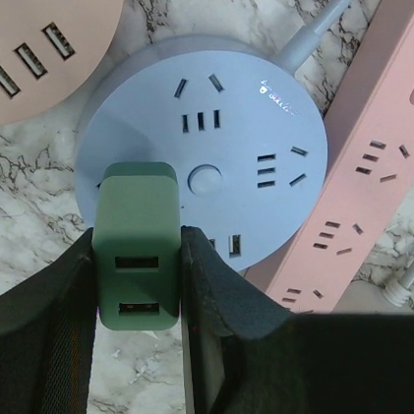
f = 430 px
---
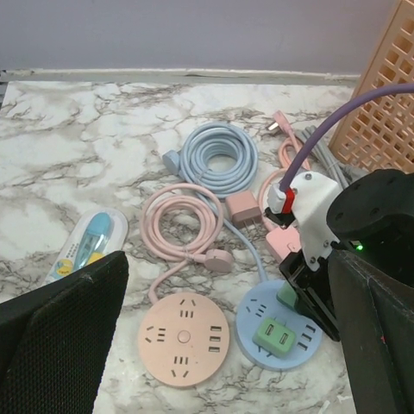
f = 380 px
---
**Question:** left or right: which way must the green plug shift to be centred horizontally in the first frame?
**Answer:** right

